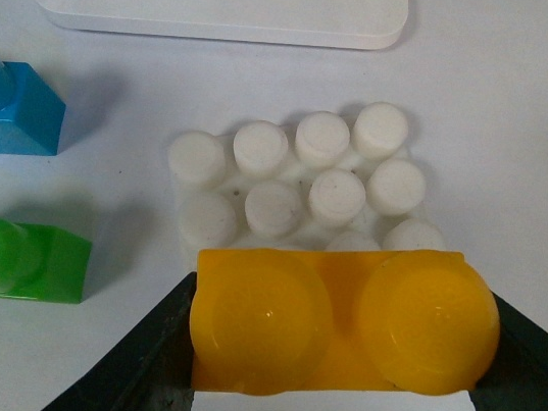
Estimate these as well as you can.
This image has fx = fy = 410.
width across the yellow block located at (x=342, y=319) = 28mm
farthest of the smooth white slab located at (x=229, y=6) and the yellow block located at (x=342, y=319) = the smooth white slab
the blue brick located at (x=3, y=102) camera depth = 178mm
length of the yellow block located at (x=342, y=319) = 57mm
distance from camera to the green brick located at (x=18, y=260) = 151mm
